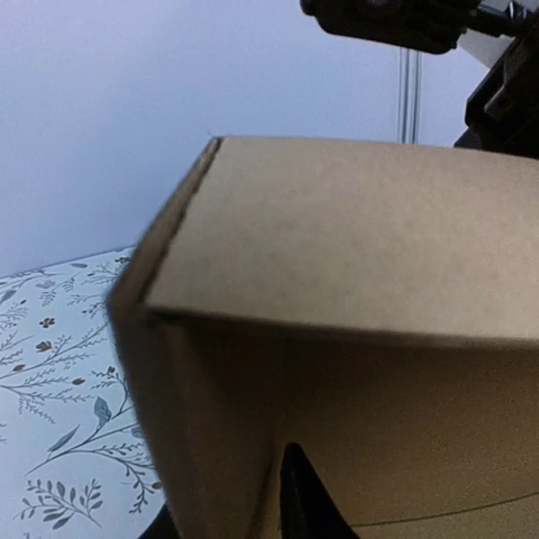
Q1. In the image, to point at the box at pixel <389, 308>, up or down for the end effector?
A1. Up

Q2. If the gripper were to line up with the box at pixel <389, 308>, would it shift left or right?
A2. Right

